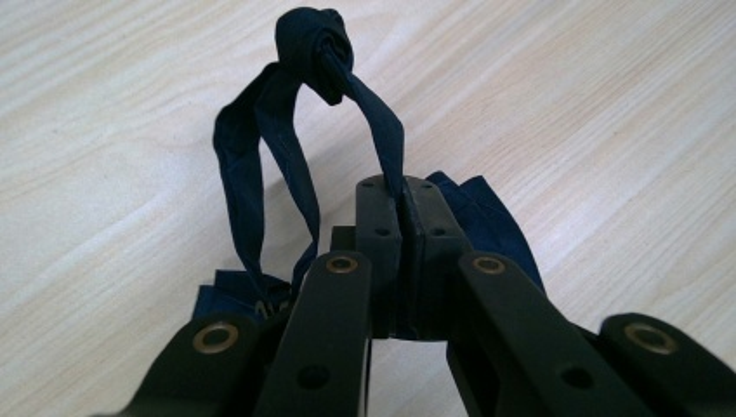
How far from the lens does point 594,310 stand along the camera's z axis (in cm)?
15.7

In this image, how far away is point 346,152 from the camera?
0.510ft

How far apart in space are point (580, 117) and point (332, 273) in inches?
6.03

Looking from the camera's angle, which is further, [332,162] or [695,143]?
[695,143]

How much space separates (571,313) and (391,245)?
0.369ft

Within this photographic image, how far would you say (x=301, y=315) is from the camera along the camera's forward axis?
63 millimetres

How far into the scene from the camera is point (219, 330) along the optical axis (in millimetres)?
63

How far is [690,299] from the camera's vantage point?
163 mm

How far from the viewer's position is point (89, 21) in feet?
0.500

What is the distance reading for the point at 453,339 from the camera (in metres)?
0.082

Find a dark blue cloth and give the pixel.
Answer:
[287,164]

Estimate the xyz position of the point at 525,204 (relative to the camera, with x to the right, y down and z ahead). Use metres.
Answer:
(0.068, -0.002, 0.161)

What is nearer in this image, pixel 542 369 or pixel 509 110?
pixel 542 369

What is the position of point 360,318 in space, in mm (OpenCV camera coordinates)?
(-1, 18, 62)

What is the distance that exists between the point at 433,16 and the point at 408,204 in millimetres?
114

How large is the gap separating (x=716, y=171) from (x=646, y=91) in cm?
4.9

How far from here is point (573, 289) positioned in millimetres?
157

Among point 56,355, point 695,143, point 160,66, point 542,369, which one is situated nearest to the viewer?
point 542,369
